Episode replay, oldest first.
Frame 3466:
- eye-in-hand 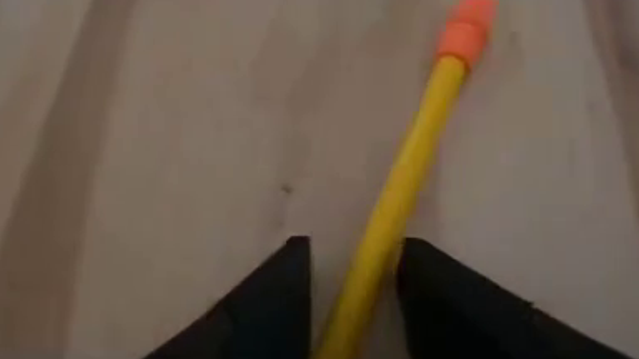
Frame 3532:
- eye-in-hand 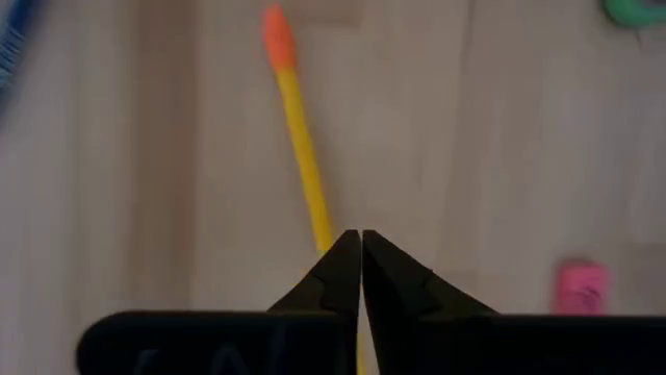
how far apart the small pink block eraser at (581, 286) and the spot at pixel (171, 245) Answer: ~194 mm
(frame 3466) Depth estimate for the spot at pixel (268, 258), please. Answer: ~78 mm
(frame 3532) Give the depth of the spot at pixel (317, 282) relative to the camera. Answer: ~69 mm
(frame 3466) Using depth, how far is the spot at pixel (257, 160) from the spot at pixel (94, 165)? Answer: ~24 mm
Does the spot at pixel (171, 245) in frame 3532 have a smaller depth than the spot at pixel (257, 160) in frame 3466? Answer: nope
